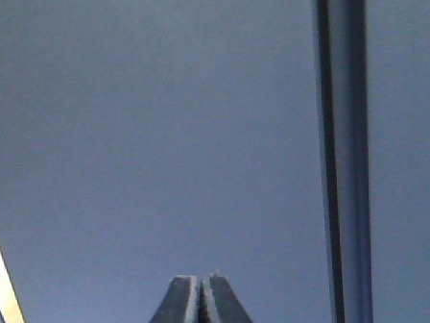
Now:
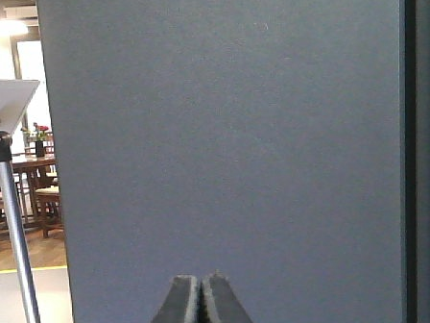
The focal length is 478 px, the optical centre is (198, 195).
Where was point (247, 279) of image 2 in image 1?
[171, 163]
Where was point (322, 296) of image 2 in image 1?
[248, 171]
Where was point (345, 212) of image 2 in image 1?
[263, 83]
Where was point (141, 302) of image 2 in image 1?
[65, 200]
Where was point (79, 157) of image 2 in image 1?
out of view
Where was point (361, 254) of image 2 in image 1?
[282, 124]
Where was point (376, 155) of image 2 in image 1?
[290, 16]
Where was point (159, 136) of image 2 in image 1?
[53, 15]
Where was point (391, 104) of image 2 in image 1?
out of view
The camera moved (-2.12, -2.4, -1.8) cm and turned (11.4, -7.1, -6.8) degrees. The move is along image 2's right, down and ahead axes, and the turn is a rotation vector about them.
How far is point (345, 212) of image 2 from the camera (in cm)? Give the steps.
Same point in image 1: (263, 83)
Lens distortion: small
Without the rotation = (263, 83) rotated by (-11.4, 7.1, 6.8) degrees = (330, 190)
Parallax in y = 190 - 212 = -22 px
Pixels from centre = 190 - 195 = -5 px
Depth = (focal length * move down - pixels from centre * move ahead) / parallax = (478 * (-2.4) - (-5) * (-1.8)) / (-22) = (-1147.2 - 9) / (-22) = -1156.2 / (-22) = 52.6 cm
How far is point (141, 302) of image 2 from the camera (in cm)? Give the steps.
Same point in image 1: (65, 200)
Lens distortion: small
Without the rotation = (65, 200) rotated by (-11.4, 7.1, 6.8) degrees = (120, 283)
Parallax in x = 120 - 141 = -21 px
Pixels from centre = 120 - 198 = -78 px
Depth = (focal length * move right - pixels from centre * move ahead) / parallax = (478 * (-2.12) - (-78) * (-1.8)) / (-21) = (-1013.36 - 140.4) / (-21) = -1153.76 / (-21) = 54.9 cm
